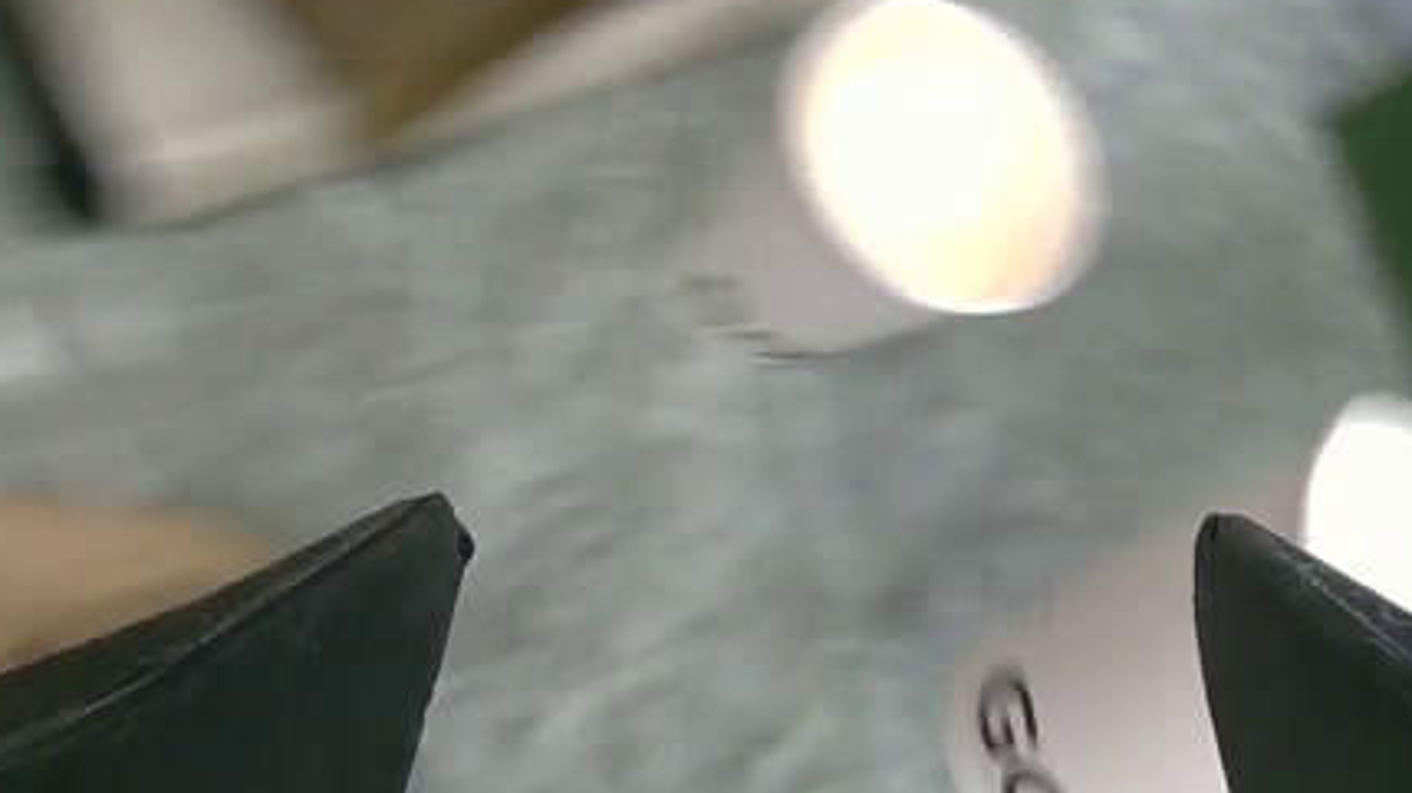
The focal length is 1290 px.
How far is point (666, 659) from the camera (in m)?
0.377
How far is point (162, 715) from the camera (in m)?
0.089
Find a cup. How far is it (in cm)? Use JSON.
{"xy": [923, 185], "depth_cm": 35.5}
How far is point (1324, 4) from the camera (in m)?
0.644
